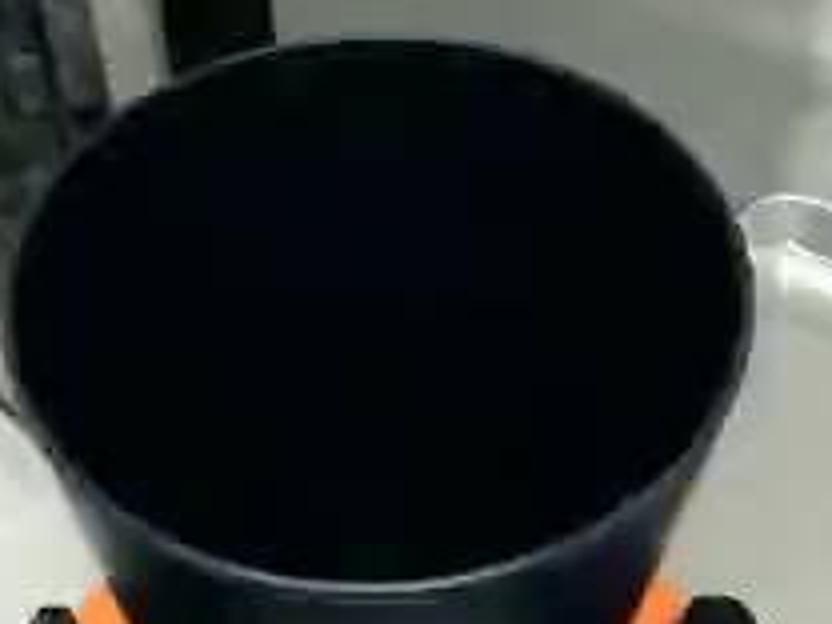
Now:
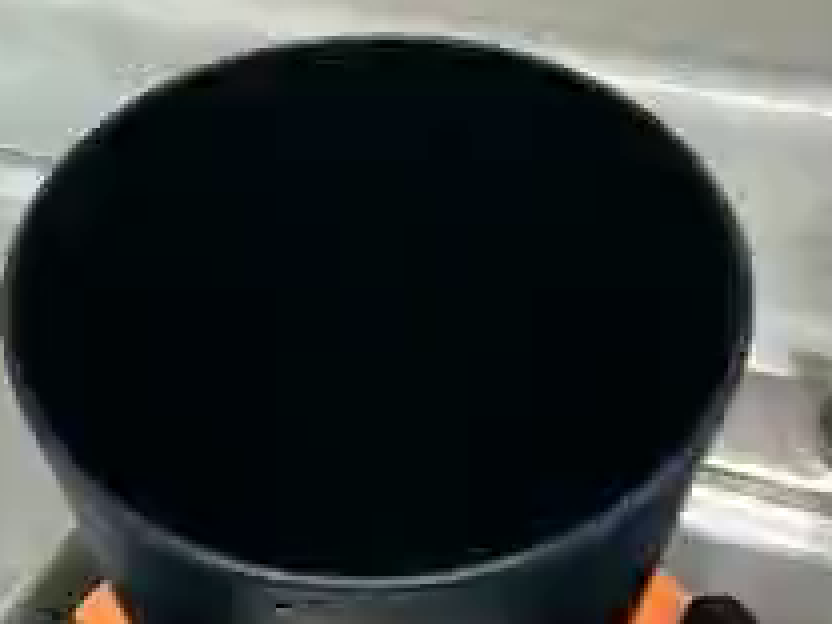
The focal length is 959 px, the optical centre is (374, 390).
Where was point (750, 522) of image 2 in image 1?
out of view
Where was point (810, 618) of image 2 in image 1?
out of view
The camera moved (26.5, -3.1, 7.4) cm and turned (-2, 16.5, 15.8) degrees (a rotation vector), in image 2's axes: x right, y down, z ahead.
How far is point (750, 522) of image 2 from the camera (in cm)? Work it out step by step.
Match in image 1: out of view, so can't triangulate
Depth by eye ~ 33.1 cm
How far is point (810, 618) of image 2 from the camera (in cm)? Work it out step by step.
Match in image 1: out of view, so can't triangulate
Depth by eye ~ 33.7 cm
